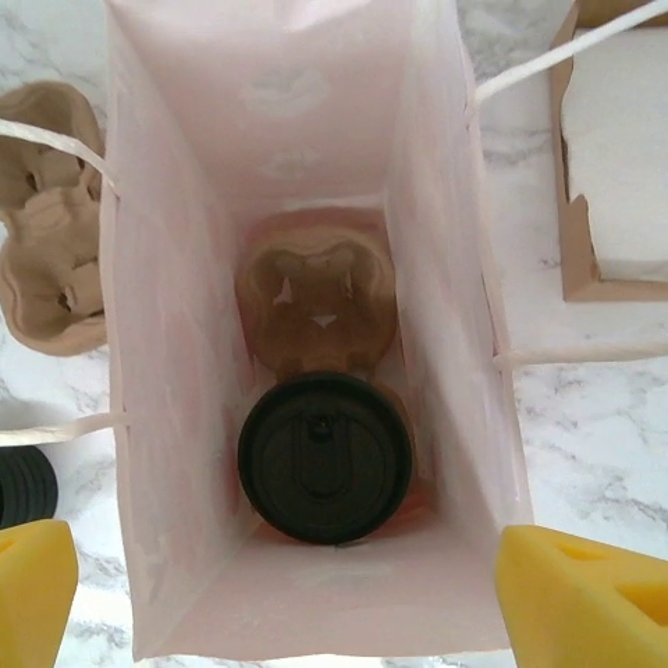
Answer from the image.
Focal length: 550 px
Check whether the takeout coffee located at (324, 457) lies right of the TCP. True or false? True.
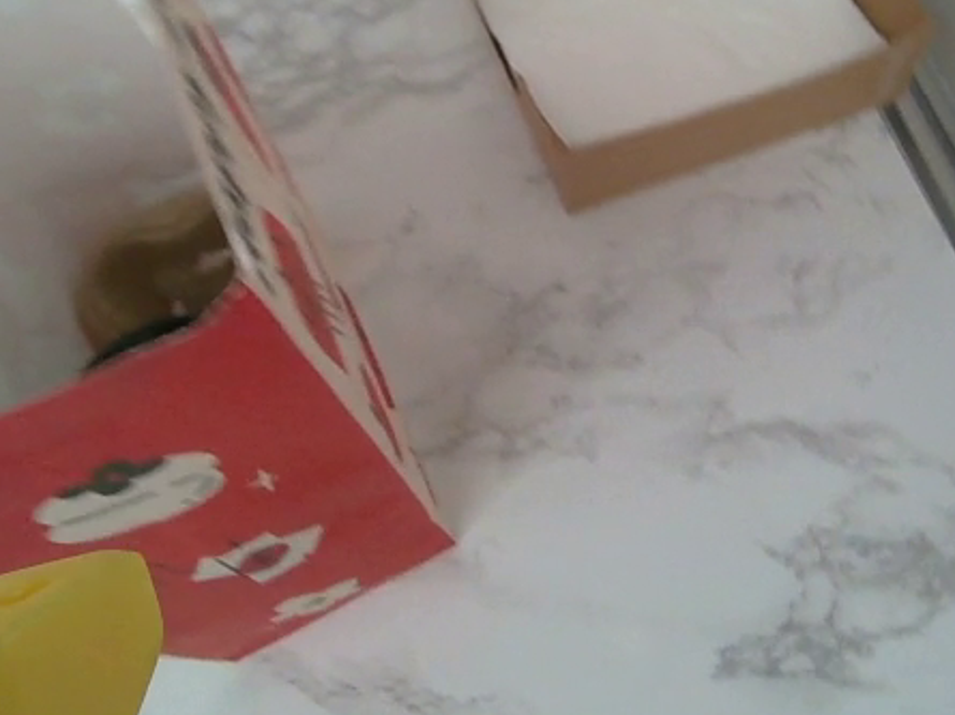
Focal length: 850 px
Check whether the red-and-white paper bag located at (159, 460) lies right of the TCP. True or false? False.
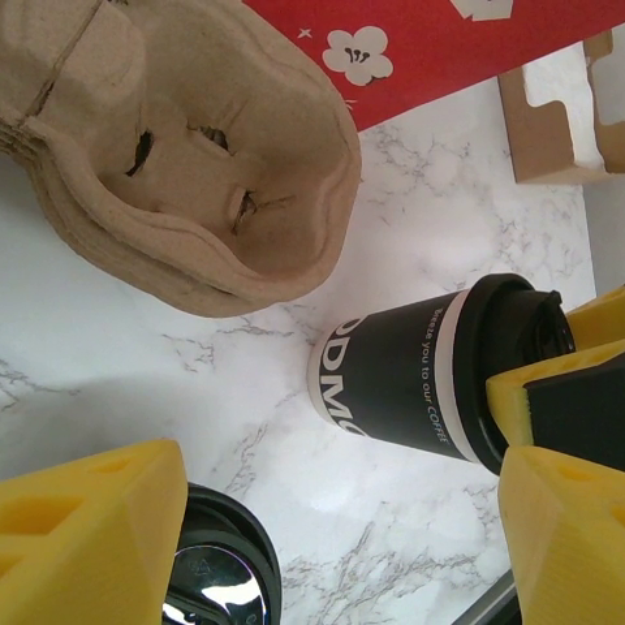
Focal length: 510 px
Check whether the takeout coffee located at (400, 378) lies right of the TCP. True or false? True.
